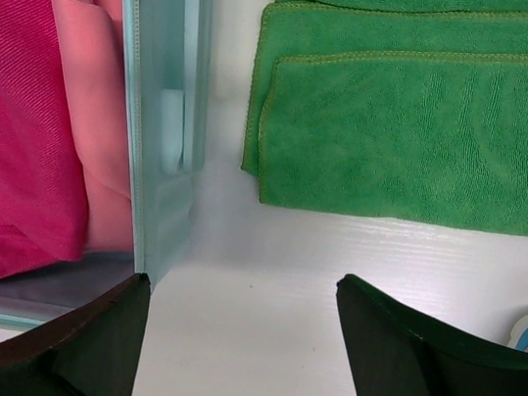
Q: If the robot picked up the green cloth seen at x=433, y=137, which horizontal direction would it need to carry it to reach the pink cloth seen at x=9, y=208?
A: left
Q: What vertical direction in the picture is the pink cloth seen at x=9, y=208 from the green cloth seen at x=433, y=137, up or down?
A: down
